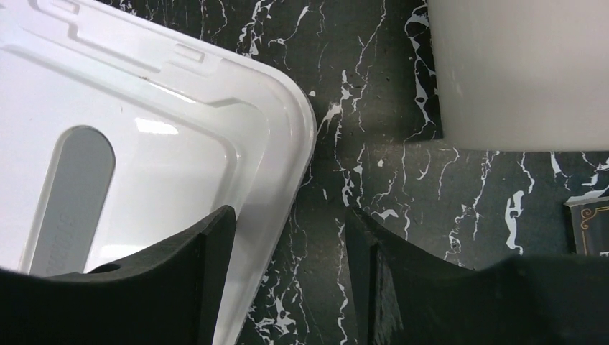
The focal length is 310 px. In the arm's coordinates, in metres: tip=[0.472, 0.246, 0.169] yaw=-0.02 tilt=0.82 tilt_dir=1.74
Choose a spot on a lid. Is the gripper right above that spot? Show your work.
Lid: at (157, 129)
Going straight down, the gripper lands at: (288, 212)
Offset right in the image ≈ -0.062 m
Offset up in the image ≈ 0.040 m
Image right, in the arm's axes = (cos(yaw), sin(yaw)) = (cos(-0.02), sin(-0.02)) = (1.000, -0.020)
Image up, in the arm's axes = (-sin(yaw), cos(yaw)) = (0.020, 1.000)
Move = offset right × image right + offset up × image up = -0.062 × (1.000, -0.020) + 0.040 × (0.020, 1.000) = (-0.061, 0.041) m
New position = tip + move = (0.472, 0.246) + (-0.061, 0.041) = (0.411, 0.287) m
Length of the move = √((-0.061)² + 0.041²) = 0.073 m
Lined up (within 0.02 m)? 0.073 ≥ 0.02, so no
